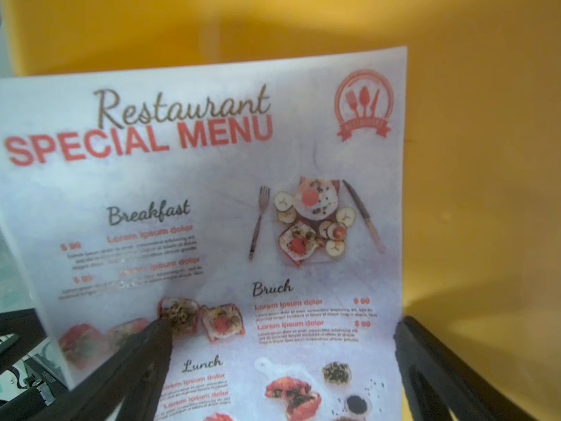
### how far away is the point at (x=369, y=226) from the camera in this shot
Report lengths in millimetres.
The camera is 96 millimetres from the point at (x=369, y=226).

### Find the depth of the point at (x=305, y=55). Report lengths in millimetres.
About 83 millimetres.

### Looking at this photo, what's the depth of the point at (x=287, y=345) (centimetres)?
Somewhere near 10.7 centimetres.

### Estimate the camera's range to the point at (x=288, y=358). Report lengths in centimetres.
Roughly 10.9 centimetres.

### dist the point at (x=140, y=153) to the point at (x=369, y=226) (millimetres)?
Estimated: 90 millimetres.

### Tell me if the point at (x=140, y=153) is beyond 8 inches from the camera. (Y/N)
N

